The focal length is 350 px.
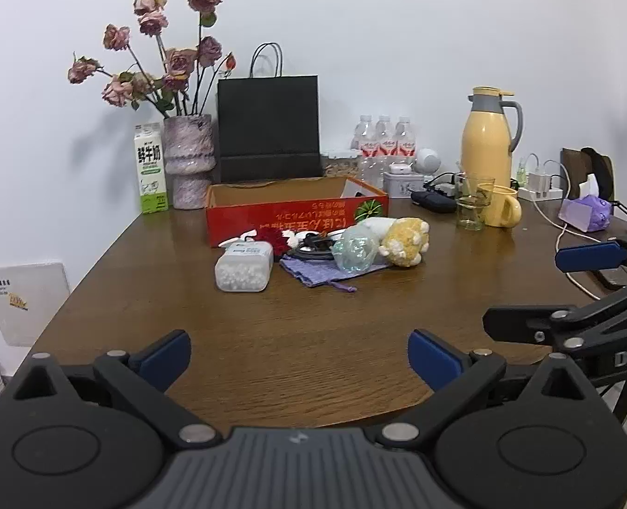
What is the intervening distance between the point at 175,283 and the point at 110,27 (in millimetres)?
616

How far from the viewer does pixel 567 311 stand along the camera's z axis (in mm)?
112

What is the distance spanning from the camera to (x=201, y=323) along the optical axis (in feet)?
1.197

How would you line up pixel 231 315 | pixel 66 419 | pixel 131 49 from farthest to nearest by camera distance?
pixel 131 49
pixel 231 315
pixel 66 419

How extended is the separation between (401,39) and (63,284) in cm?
134.5

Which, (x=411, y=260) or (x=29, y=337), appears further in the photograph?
(x=29, y=337)

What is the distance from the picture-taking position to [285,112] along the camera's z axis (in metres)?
0.804

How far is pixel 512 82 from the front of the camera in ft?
3.229

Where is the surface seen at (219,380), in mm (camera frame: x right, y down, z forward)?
(-81, 110, 280)

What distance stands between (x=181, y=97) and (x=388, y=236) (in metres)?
0.627

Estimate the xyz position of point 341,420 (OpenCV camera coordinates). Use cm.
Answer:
(2.2, 12.5, 23.9)

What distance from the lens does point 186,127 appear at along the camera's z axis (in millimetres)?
758

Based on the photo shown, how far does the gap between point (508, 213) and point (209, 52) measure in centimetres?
73.8

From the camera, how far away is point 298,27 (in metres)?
0.817

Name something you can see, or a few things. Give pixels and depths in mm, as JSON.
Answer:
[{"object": "tabletop", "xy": [303, 322], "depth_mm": 368}, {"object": "red box", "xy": [294, 210], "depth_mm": 591}]

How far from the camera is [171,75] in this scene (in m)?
0.631

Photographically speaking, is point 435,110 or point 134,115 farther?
point 435,110

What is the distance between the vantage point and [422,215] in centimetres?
75.0
